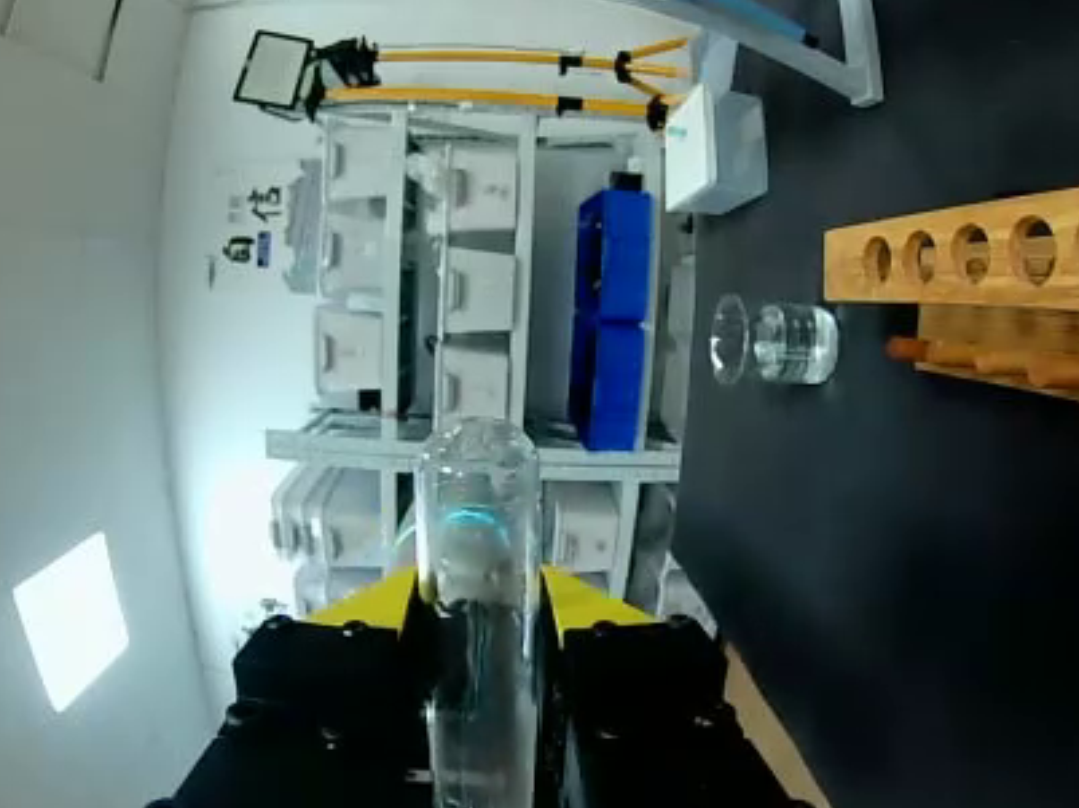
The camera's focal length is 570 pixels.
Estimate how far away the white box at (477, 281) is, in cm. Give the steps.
Real span ≈ 24.9 cm
Edges: (477, 250), (477, 331)
Span in pixels = 331 − 250 = 81 px
Depth = focal length × real span ÷ span in pixels = 570 × 24.9 ÷ 81 = 175.2 cm
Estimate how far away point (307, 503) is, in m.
1.96
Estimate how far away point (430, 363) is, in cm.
227.9
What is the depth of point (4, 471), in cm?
138.4
